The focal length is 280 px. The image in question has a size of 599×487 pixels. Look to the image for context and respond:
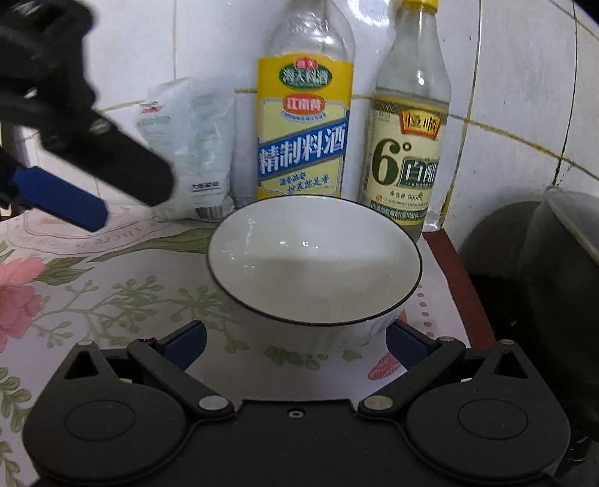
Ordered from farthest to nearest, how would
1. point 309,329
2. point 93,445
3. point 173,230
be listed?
point 173,230 > point 309,329 > point 93,445

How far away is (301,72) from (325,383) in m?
0.205

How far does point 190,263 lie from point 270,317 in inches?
5.71

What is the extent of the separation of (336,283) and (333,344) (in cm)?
5.2

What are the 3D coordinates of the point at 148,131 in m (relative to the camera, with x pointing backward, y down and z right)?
(-0.226, -0.126, -0.143)

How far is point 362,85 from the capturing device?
0.700ft

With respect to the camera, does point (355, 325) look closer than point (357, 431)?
No

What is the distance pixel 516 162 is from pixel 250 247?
0.984 feet

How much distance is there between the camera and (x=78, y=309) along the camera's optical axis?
17.2 centimetres

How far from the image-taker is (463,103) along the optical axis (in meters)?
0.206

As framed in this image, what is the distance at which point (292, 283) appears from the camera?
0.168 metres

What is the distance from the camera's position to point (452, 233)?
0.956 ft

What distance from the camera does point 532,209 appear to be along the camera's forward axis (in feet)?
0.822

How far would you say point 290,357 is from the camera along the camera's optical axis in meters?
0.159

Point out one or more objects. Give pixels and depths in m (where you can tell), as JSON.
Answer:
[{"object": "flower-printed tablecloth", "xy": [112, 285], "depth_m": 0.197}, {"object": "yellow label", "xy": [303, 124], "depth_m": 0.192}, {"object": "yellow cap", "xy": [422, 0]}]

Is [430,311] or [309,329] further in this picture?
[430,311]

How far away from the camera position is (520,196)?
0.248m

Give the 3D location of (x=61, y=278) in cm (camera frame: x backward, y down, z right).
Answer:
(-19.8, 1.7, -22.3)
